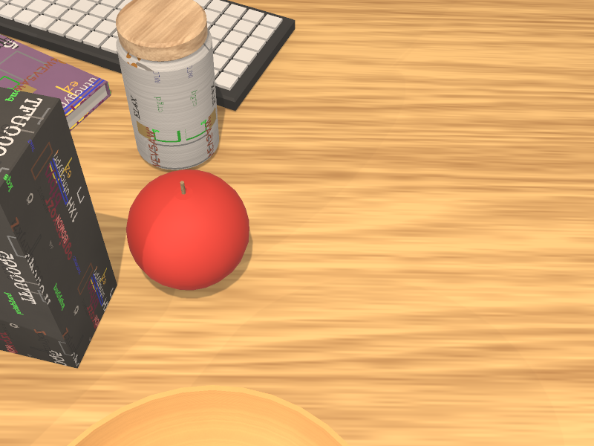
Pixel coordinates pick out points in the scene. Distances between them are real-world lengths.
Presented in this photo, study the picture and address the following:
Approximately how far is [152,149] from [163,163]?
1.5 centimetres

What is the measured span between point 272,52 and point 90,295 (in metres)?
0.302

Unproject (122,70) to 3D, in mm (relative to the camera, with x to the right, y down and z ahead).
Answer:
(-124, -108, 484)

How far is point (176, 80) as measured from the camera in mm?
473

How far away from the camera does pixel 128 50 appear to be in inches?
18.23

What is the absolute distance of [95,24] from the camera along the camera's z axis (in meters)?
0.636

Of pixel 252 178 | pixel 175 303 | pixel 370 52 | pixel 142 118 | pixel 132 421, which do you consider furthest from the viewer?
pixel 370 52

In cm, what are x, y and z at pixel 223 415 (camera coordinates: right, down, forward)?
(-4.2, 11.0, 39.1)

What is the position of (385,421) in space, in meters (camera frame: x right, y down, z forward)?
(0.055, 0.123, 0.426)

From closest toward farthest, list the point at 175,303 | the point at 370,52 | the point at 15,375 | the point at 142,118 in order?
1. the point at 15,375
2. the point at 175,303
3. the point at 142,118
4. the point at 370,52

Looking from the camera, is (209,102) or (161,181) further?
(209,102)

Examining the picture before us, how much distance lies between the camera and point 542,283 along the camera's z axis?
495mm

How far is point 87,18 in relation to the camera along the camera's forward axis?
2.102 feet

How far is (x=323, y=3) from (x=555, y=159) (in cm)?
28.5

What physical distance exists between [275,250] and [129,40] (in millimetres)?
178

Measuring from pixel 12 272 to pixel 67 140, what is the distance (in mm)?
75

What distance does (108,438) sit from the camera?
0.374m

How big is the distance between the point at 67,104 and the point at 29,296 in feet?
0.793

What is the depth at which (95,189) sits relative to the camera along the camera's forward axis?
533mm

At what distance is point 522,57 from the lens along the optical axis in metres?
0.657

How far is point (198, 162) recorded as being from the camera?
0.544 m

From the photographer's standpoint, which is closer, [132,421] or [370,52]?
[132,421]
